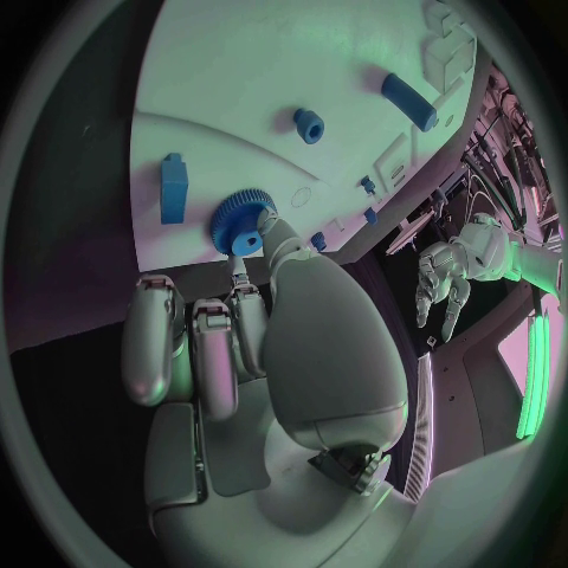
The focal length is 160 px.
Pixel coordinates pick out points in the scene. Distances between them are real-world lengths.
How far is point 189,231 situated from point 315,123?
0.348 ft

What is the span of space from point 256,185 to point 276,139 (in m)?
0.039

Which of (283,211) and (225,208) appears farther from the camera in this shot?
(283,211)

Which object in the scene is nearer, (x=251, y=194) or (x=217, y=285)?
(x=251, y=194)

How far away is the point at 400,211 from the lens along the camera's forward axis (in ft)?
1.316

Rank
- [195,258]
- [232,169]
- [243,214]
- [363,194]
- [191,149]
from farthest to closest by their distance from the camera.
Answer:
[363,194], [195,258], [243,214], [232,169], [191,149]

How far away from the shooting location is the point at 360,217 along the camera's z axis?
0.271 metres

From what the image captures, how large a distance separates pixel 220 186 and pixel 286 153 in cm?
4.7

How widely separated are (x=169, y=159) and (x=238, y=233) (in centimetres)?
6.2

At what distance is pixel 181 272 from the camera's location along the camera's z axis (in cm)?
14.8

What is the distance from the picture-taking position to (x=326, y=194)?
6.48 inches

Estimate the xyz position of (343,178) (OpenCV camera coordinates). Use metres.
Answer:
(0.070, -0.093, 0.152)

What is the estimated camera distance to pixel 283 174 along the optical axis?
0.114m

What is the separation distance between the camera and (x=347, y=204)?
0.679 feet

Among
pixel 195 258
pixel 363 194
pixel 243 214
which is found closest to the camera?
pixel 243 214

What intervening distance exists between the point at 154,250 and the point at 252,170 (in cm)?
9.2

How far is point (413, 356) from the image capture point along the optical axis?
167.9 centimetres

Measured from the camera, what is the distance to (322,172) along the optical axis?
4.66 inches

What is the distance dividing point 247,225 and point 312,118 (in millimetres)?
72

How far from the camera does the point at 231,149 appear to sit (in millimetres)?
78

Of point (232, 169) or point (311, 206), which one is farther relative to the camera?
point (311, 206)

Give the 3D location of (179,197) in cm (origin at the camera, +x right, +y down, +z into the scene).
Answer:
(-4.6, -3.2, 6.0)

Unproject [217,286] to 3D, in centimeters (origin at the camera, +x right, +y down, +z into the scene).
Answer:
(-9.1, 0.3, 22.1)
